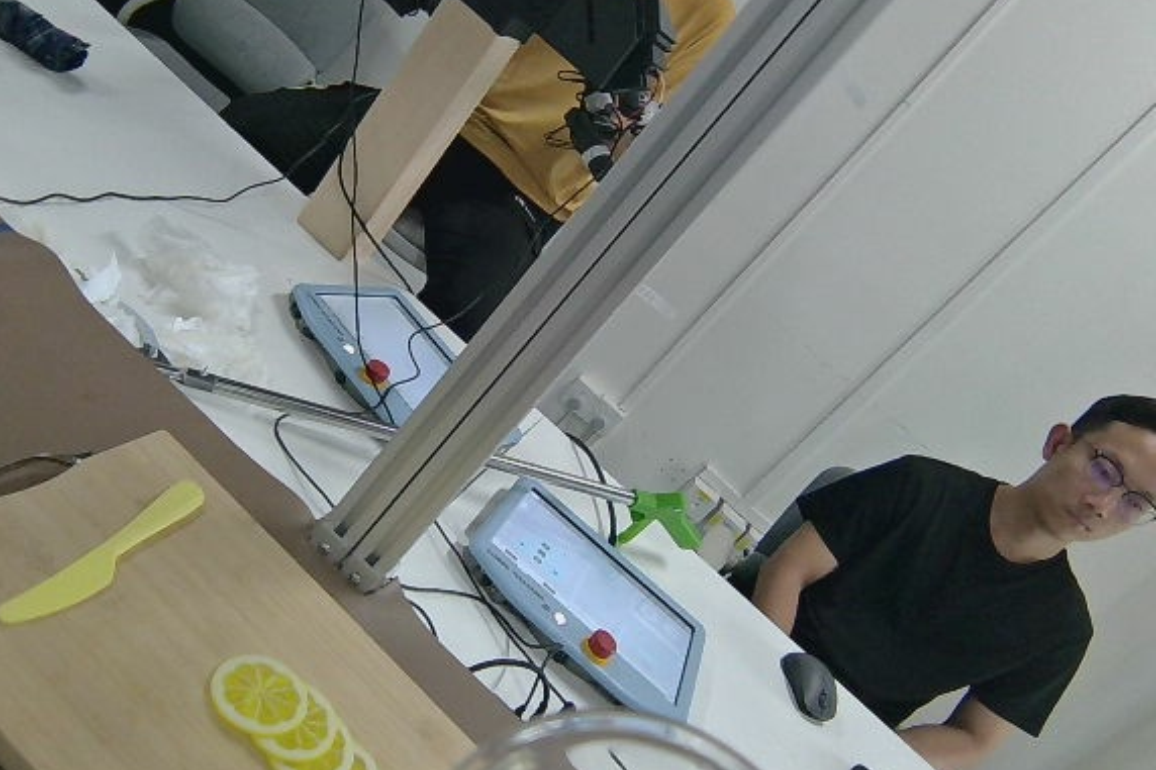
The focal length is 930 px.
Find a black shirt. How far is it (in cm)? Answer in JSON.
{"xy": [924, 613], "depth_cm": 159.4}
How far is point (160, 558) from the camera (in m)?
0.593
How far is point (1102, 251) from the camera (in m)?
2.187
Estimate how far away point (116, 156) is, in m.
1.183
